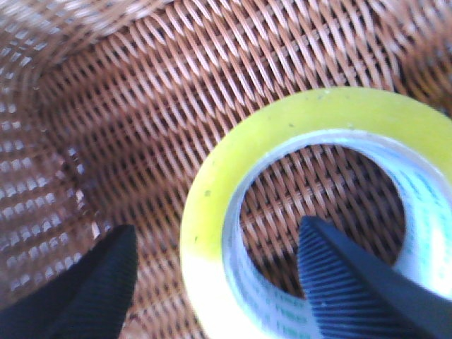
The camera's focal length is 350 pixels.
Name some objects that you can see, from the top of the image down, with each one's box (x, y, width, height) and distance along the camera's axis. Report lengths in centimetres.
brown wicker basket: [0, 0, 452, 338], 19.3 cm
yellow tape roll: [181, 88, 271, 251], 12.5 cm

